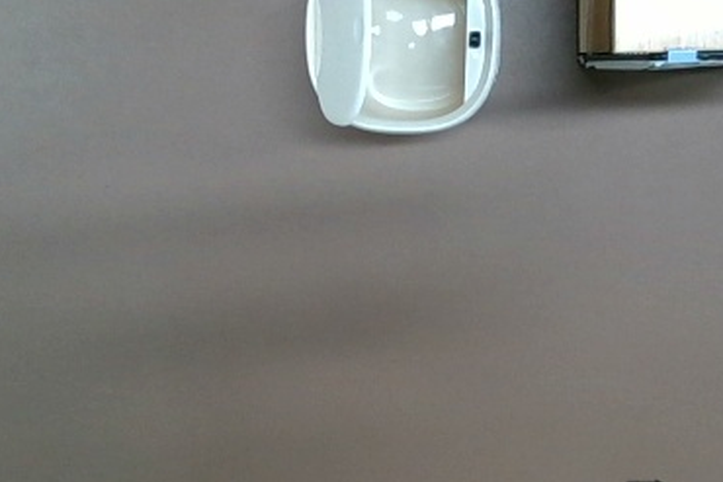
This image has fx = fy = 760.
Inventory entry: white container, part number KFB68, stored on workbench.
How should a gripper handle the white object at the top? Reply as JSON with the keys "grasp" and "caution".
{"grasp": "hold it gently by its outer sides", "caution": "avoid pulling on the flap and keep it level in case something is inside"}
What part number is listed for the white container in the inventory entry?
The part number listed is KFB68.
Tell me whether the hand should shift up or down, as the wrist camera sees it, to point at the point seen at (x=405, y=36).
Up.
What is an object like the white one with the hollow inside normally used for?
It looks like a container, which is normally used for holding or storing things.
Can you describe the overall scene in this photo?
The photo looks down on a mostly bare, grey-brown surface with soft shadows across it. Near the top edge is a glossy white container with rounded corners, and part of a box-like object with dark edges shows in the top right corner.
